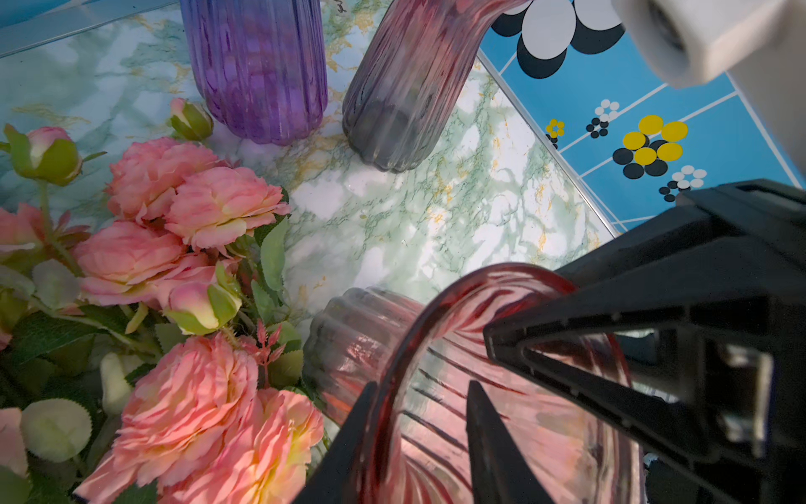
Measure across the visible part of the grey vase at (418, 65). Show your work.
Physical span ≈ 8.1 cm
Opposite edges: (372, 38), (460, 91)
Apparent span = √((460 - 372)² + (91 - 38)²) = 103 px
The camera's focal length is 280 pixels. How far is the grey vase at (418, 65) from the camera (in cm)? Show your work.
Distance from the camera = focal length · physical span / apparent span = 280 · 8.1 / 103 = 22.0 cm
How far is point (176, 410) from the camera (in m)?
0.14
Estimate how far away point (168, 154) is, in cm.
19.7
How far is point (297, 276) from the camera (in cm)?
26.4
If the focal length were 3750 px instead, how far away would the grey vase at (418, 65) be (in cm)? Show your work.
Distance from the camera = focal length · physical span / apparent span = 3750 · 8.1 / 103 = 294.9 cm
